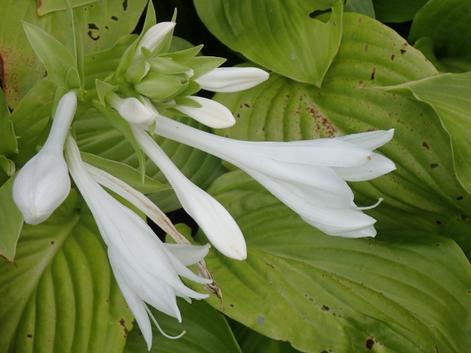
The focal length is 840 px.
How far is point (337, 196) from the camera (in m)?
0.37
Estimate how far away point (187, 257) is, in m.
0.39
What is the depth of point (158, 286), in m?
0.35
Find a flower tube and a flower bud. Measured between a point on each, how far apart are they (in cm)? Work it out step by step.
Flower tube: at (302, 172), depth ≈ 37.4 cm
Flower bud: at (46, 169), depth ≈ 33.8 cm
Gap in the image plane ≈ 10.6 cm
Depth gap = 37.4 - 33.8 = 3.6 cm
Straight-line distance = √(gap in the image plane² + depth gap²) = √(10.6² + 3.6²) = 11.2 cm
